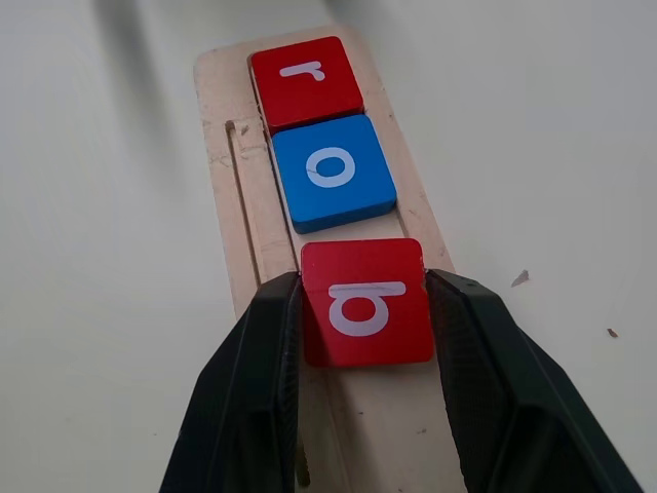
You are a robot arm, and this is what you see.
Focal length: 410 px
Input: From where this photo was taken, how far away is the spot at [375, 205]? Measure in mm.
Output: 123 millimeters.
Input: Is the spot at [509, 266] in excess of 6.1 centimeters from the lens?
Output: Yep.
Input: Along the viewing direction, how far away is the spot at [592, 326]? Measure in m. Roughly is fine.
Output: 0.12 meters.
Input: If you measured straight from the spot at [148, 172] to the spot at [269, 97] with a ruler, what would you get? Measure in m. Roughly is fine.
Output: 0.05 meters.
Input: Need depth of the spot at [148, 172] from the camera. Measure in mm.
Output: 143 millimeters.
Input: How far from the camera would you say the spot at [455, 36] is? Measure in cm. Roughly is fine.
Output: 16 centimeters.
